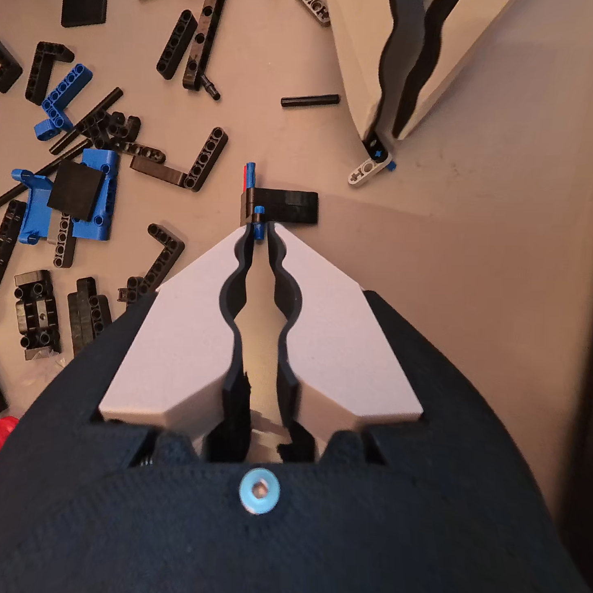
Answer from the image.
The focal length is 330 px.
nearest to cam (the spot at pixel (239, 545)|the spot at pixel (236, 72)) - The spot at pixel (239, 545).
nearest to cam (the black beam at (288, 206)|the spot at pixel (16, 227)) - The black beam at (288, 206).
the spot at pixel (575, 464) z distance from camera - 17 cm.
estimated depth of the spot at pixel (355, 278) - 18 cm.
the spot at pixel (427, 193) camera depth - 17 cm.
